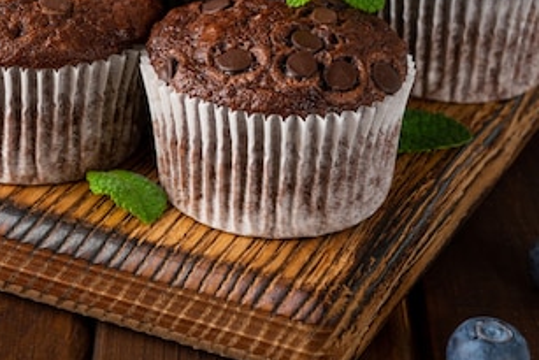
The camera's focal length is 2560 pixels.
**What depth does the camera see the chocolate muffin at <276, 111> at? Use mm.**
~651 millimetres

**The pleated cupcake wrapper at <274, 164> — depth? Use mm.**
~657 millimetres

